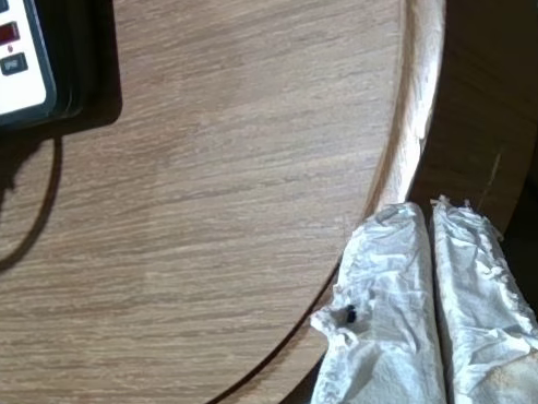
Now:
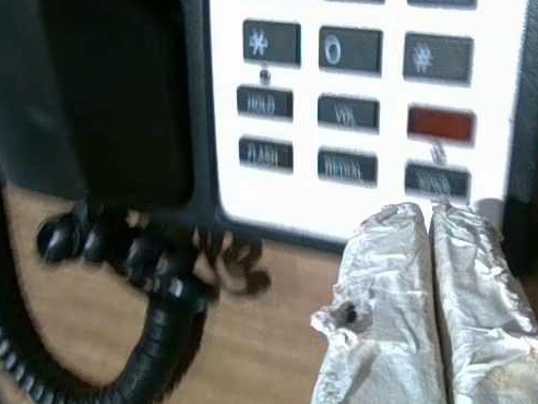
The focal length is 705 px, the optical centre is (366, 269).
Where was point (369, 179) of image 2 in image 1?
out of view
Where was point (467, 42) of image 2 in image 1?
out of view
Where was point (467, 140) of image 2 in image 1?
[17, 36]
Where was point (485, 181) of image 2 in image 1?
[30, 54]
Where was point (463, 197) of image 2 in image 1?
[26, 66]
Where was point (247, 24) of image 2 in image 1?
out of view
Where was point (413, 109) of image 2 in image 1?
out of view
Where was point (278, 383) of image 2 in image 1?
[22, 254]
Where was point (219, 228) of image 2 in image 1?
out of view
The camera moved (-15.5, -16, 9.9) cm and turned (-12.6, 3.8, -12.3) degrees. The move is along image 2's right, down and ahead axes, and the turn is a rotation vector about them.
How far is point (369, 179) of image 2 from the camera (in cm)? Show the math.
Match in image 1: out of view, so can't triangulate
Estimated depth ≈ 16.5 cm
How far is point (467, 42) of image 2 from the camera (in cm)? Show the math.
Match in image 1: out of view, so can't triangulate
Estimated depth ≈ 14.5 cm
